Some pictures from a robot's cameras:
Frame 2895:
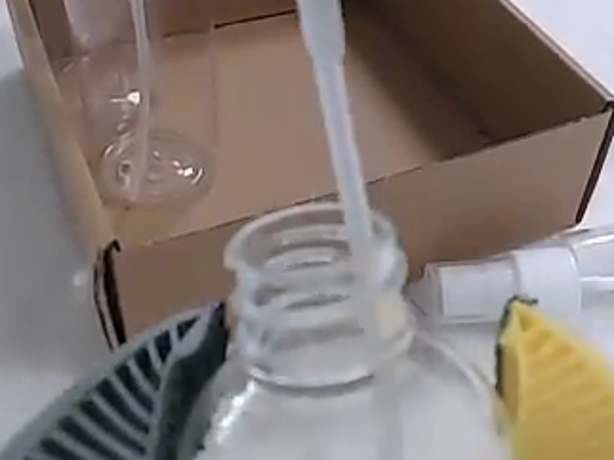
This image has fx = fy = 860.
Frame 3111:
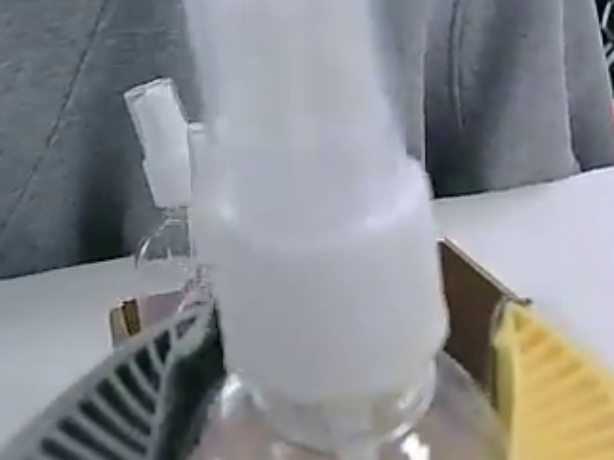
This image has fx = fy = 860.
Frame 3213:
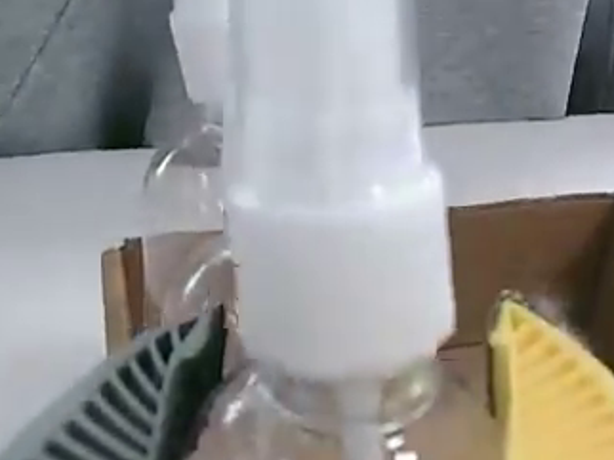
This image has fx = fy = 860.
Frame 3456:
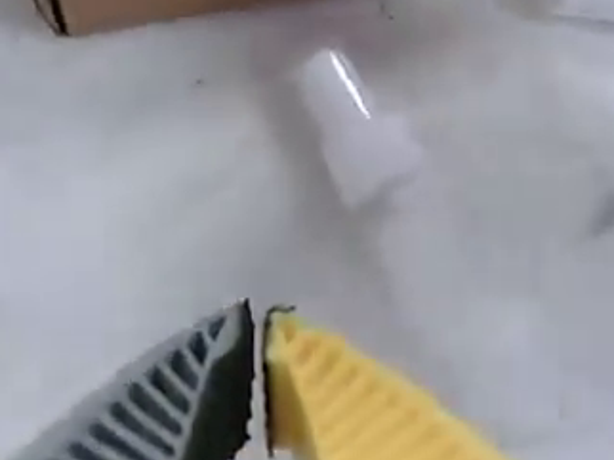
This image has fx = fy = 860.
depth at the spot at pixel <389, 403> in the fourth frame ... 11 cm.
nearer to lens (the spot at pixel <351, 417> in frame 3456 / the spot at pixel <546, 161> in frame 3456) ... The spot at pixel <351, 417> in frame 3456.
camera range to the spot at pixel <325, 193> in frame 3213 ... 9 cm.
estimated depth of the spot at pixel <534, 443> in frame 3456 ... 23 cm.
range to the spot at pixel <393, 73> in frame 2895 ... 34 cm.
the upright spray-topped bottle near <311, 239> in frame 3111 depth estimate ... 9 cm.
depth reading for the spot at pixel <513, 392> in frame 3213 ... 10 cm.
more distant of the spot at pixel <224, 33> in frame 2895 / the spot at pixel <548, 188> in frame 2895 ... The spot at pixel <224, 33> in frame 2895.
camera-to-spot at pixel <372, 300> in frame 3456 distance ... 23 cm.
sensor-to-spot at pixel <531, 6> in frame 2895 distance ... 37 cm.
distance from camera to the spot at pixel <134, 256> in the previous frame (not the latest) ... 23 cm.
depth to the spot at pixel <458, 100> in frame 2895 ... 33 cm.
